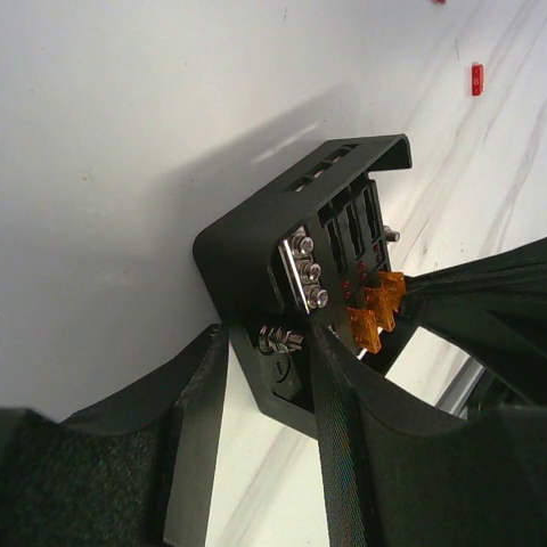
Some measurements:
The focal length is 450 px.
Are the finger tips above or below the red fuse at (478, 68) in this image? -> below
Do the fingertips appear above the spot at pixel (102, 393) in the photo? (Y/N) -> Y
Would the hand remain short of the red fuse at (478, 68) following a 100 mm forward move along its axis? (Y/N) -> Y
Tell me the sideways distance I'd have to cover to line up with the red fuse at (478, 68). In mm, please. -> right: 141 mm
